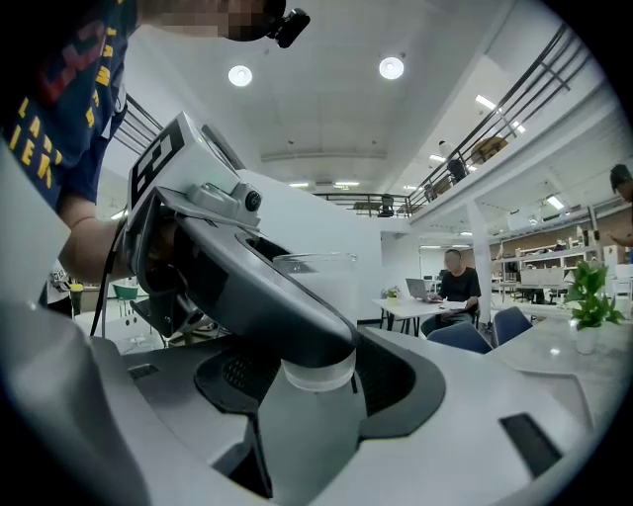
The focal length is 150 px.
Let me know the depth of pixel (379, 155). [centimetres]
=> 567.9
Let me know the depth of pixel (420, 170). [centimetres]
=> 543.9
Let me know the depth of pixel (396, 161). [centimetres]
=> 516.3
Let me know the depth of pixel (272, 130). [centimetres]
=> 454.5
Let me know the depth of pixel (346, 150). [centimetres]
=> 564.2
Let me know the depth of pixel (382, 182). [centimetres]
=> 692.3
